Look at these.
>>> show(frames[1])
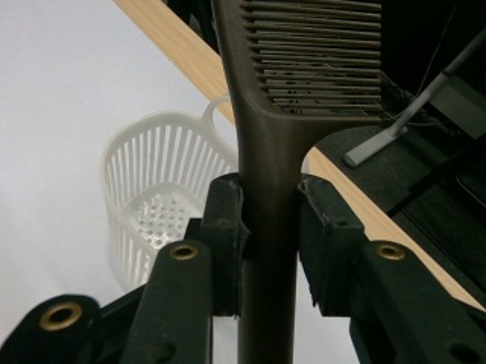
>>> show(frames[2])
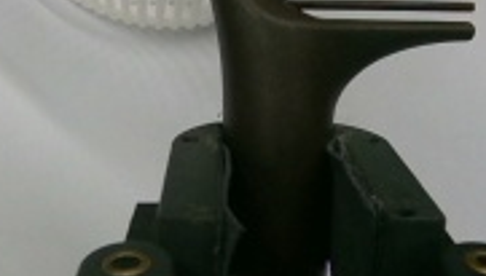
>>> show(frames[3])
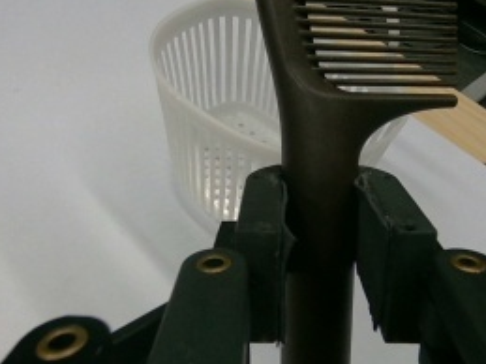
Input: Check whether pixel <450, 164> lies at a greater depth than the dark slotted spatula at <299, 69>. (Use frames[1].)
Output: Yes.
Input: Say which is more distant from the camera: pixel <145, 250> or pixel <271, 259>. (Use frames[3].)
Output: pixel <145, 250>
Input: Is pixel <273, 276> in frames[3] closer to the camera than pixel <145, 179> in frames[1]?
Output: Yes.
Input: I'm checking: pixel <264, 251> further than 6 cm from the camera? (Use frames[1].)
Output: Yes.
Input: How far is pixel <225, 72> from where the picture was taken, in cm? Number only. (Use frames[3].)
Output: 28.2
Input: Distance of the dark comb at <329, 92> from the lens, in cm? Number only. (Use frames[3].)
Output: 7.3
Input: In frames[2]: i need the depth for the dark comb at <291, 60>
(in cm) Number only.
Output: 7.6
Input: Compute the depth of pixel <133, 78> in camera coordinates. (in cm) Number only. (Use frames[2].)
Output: 23.5
